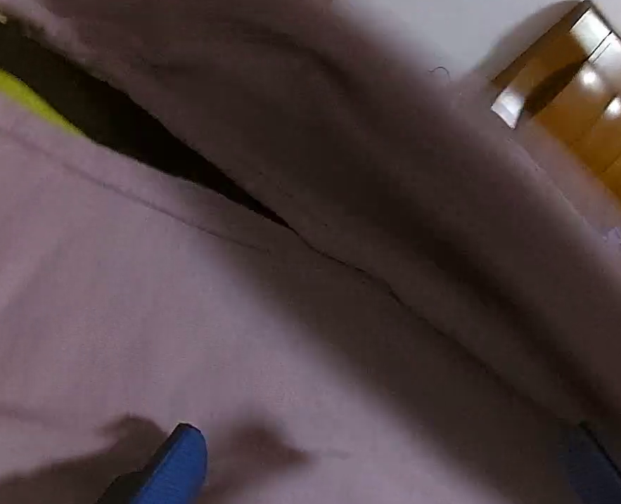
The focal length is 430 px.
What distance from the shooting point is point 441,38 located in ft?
4.510

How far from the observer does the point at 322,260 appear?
19.8 centimetres

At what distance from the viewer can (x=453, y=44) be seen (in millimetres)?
1379

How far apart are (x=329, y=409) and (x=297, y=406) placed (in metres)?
0.014

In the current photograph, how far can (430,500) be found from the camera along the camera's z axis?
0.481 ft

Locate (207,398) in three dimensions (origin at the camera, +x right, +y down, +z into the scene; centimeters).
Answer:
(-3.4, 4.6, 13.2)

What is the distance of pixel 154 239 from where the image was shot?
6.19 inches

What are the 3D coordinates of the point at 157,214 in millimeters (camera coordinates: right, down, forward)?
(-61, -16, 165)

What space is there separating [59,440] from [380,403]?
0.121 meters

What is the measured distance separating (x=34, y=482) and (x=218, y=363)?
7.4cm

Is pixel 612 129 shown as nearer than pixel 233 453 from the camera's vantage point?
No

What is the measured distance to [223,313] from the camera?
155 millimetres

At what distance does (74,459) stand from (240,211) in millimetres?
119

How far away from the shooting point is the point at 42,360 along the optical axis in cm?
10.9

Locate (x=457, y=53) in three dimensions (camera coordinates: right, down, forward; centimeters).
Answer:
(49.5, -73.2, 139.7)

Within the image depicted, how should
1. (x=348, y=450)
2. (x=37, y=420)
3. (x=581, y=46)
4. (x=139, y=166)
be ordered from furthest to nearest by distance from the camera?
(x=581, y=46)
(x=139, y=166)
(x=348, y=450)
(x=37, y=420)

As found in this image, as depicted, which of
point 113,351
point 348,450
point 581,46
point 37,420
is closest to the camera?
point 37,420

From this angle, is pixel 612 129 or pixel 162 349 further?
pixel 612 129

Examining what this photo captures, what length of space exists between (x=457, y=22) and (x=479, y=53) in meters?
0.144

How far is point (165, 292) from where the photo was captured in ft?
0.484

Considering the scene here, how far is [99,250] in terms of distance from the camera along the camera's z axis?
14.2 cm

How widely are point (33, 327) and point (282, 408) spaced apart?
0.089 m

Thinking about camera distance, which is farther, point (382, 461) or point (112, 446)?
point (382, 461)
